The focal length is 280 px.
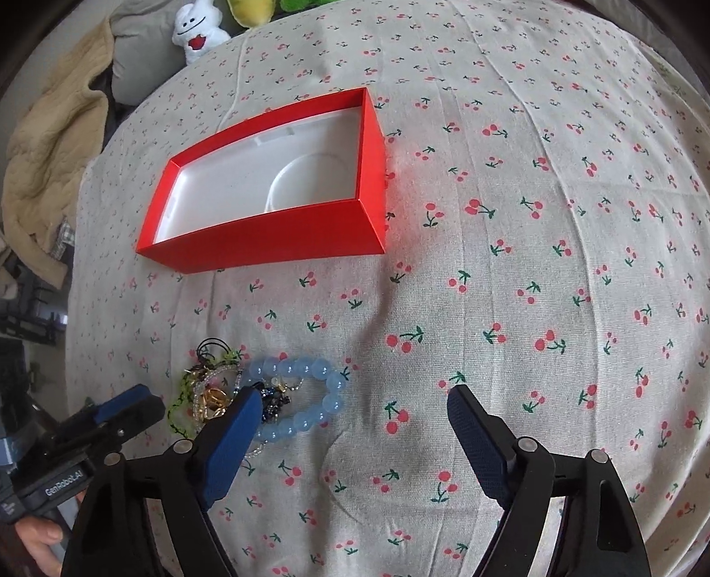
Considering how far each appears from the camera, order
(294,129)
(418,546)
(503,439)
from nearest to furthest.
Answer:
(503,439), (418,546), (294,129)

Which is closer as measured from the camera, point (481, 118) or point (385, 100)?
point (481, 118)

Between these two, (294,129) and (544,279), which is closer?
(544,279)

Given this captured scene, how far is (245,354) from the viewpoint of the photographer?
170 mm

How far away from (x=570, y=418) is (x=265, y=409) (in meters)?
0.17

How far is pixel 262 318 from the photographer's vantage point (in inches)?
6.75

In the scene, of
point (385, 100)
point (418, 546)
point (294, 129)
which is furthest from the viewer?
point (385, 100)

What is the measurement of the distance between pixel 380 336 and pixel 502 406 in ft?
0.24

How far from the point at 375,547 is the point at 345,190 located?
0.652 feet

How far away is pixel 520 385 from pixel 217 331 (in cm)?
19.6

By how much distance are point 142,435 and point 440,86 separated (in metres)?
0.41

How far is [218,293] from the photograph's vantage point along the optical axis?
0.19 m

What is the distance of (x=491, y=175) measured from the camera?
0.15 meters

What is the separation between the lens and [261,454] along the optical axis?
0.471 feet

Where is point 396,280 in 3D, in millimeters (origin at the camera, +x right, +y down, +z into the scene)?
(23, -4, 151)

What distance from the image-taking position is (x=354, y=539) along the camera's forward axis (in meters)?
0.11

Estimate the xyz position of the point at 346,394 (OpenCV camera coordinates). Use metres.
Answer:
(-0.005, 0.058, 0.144)

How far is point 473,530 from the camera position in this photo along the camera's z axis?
0.09 m

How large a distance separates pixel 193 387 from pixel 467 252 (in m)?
0.20

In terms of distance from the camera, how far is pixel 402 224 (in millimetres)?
162

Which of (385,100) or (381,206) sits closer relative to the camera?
(381,206)

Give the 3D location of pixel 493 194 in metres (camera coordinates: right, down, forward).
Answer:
(0.084, -0.059, 0.149)

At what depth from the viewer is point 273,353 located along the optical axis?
164 millimetres
